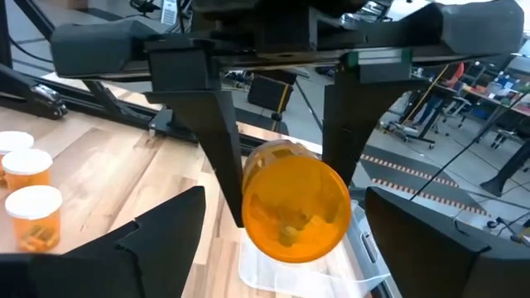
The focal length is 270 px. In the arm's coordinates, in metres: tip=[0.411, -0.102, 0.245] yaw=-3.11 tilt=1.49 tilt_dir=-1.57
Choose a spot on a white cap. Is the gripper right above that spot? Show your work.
White cap: pixel (34, 202)
Spot straight below the gripper: (289, 196)
Error right in the picture ~ -0.203 m
Error up in the picture ~ 0.137 m (measured parallel to the ground, though from here the point appears below the landing spot)
Picture right, in the arm's axes = (cos(yaw), sin(yaw)) = (cos(-3.11), sin(-3.11)) = (-1.000, -0.032)
Picture up, in the arm's axes = (-sin(yaw), cos(yaw)) = (0.032, -1.000)
Move = error right * picture right + error up * picture up = -0.203 * (-1.000, -0.032) + 0.137 * (0.032, -1.000) = (0.207, -0.131) m
New position = tip + move = (0.411, -0.102) + (0.207, -0.131) = (0.618, -0.233) m
Distance to move = sqrt(0.207**2 + (-0.131)**2) = 0.245 m
Lined up (within 0.02 m)? 0.245 >= 0.02, so no
